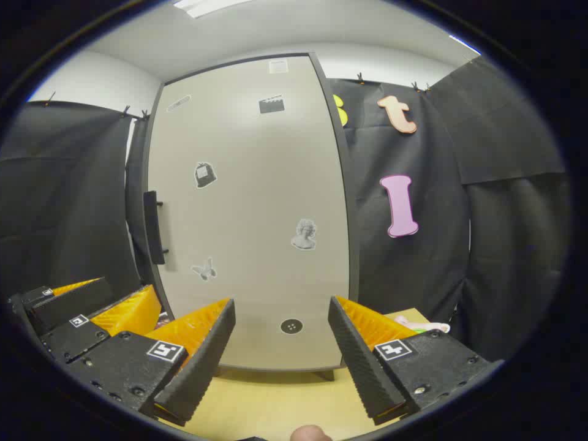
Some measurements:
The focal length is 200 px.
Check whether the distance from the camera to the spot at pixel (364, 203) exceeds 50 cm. Yep
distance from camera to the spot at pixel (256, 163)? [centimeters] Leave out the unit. 31.1
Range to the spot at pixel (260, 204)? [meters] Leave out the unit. 0.315
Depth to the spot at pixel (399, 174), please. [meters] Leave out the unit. 0.858
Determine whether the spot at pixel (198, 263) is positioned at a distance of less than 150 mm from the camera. Nope
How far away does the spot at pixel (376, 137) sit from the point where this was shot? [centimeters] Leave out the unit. 87.2
